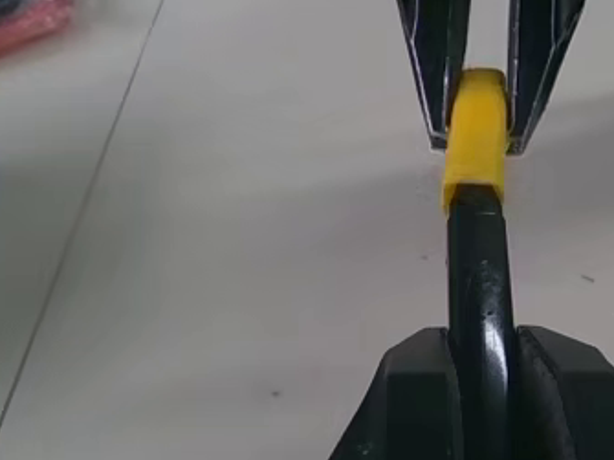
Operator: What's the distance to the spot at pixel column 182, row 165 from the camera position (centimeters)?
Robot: 36.9
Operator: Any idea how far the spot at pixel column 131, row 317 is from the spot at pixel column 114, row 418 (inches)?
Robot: 1.9
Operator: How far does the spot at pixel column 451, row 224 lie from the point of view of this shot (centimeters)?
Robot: 10.7
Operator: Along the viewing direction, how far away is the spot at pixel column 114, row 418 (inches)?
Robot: 10.4
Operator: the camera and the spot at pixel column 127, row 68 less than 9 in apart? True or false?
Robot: false
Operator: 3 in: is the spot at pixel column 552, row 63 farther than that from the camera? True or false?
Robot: true
